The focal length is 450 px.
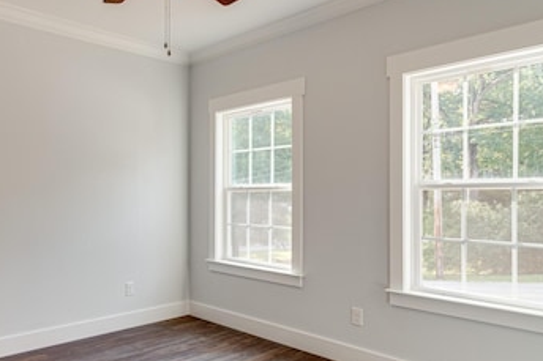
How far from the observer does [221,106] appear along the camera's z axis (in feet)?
14.6

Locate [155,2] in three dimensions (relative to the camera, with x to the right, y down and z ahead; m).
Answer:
(-0.90, -1.36, 3.39)

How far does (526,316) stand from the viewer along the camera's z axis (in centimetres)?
284

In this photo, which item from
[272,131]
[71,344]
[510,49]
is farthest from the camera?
[272,131]

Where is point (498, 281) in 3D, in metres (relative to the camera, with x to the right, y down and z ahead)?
(1.31, 0.61, 3.04)

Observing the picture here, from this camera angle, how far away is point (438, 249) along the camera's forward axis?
10.8 feet

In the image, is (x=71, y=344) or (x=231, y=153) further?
(x=231, y=153)

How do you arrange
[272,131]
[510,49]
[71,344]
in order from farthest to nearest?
[272,131] → [71,344] → [510,49]

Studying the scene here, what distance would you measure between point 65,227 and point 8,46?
1538mm

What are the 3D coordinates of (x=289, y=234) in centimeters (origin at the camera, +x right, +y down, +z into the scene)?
(12, 47, 402)

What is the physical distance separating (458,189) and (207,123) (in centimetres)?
237

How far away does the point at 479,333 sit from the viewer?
301 centimetres

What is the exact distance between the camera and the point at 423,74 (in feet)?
10.9

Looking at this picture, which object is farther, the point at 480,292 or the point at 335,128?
the point at 335,128

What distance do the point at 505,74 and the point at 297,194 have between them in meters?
1.60

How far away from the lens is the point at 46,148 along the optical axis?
3.50 metres

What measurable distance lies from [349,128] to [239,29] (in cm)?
138

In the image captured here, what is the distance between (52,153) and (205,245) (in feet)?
5.83

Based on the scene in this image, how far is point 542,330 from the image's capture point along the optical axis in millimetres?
2804

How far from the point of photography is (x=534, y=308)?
288 cm

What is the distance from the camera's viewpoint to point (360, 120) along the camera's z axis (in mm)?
3539

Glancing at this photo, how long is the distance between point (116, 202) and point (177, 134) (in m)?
1.04
